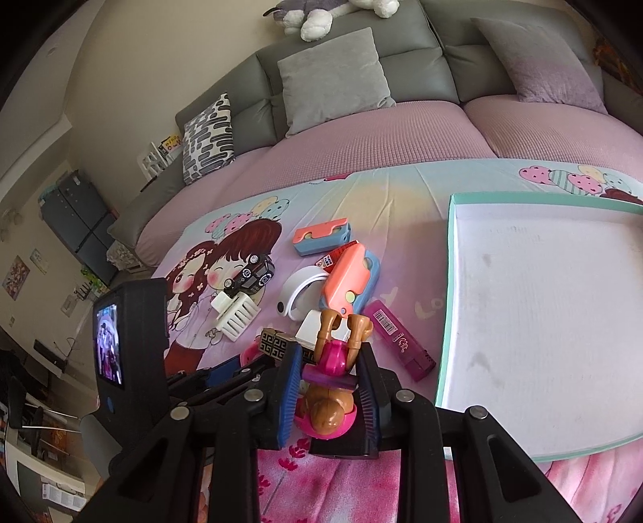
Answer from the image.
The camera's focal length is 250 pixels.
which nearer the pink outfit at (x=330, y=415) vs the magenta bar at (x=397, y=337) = The pink outfit
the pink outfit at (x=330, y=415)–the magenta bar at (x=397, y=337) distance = 9.6 cm
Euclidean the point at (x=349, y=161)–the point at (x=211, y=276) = 34.0 cm
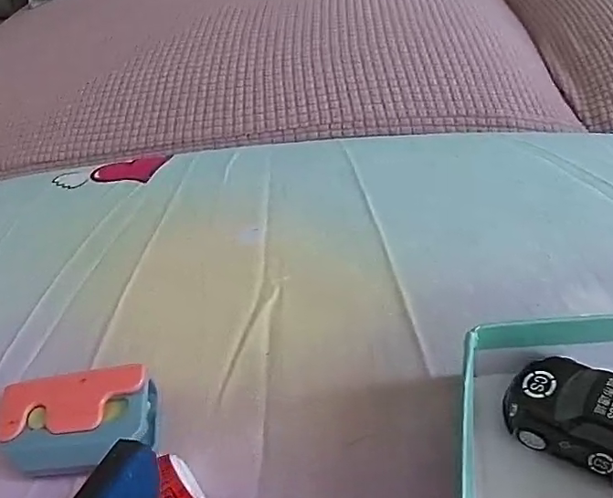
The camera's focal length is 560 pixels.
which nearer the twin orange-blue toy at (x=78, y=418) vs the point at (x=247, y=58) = The twin orange-blue toy at (x=78, y=418)
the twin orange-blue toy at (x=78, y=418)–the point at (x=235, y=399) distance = 6.3 cm
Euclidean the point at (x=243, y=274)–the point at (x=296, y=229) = 3.5 cm
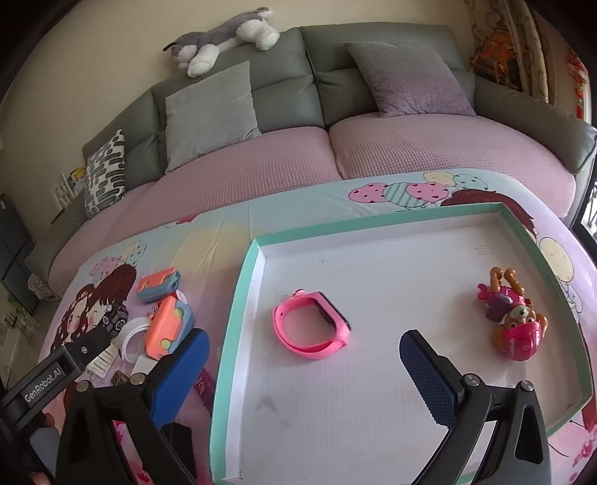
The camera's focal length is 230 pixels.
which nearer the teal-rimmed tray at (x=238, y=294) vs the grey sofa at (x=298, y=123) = The teal-rimmed tray
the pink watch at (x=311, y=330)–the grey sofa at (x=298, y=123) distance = 84.4 cm
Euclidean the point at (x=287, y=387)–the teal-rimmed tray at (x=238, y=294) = 8.9 cm
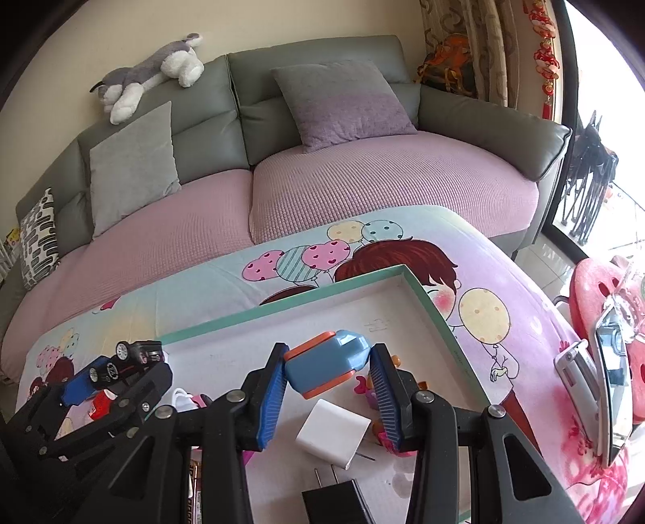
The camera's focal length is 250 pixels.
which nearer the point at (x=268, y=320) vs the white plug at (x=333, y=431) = The white plug at (x=333, y=431)
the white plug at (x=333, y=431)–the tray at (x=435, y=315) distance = 13.0 cm
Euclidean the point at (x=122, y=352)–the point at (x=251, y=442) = 10.8 cm
